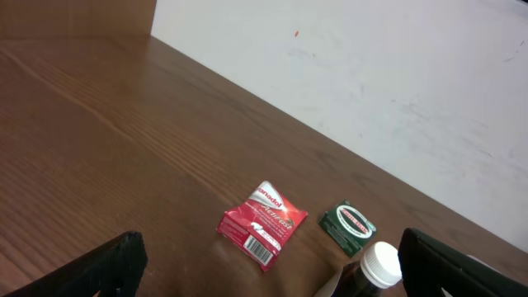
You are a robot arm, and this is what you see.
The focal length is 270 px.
> Does a leftward nudge carry the white cap @ (380, 263) away from the centre or toward the centre of the image?
Options: away from the centre | toward the centre
toward the centre
> After a quarter turn to the right, which edge would the bottle @ (365, 276) be closer to, the top or bottom?
Options: bottom | top
bottom
> Measured horizontally, which side edge of the photo is a longer distance from the bottle @ (365, 276): right or left?
Options: left | right
left
